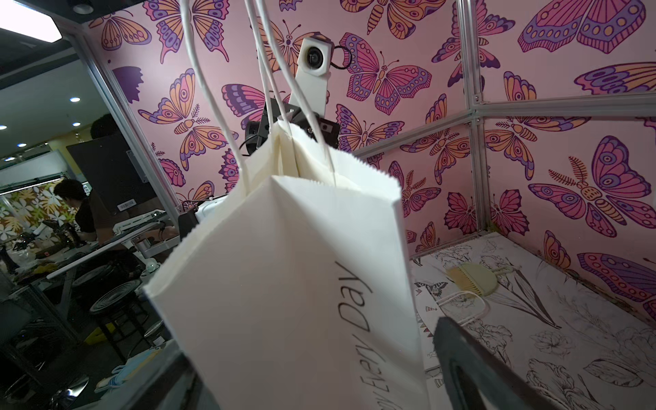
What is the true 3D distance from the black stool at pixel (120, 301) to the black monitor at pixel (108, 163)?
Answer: 136.6 cm
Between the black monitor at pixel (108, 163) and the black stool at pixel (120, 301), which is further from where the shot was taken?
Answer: the black stool
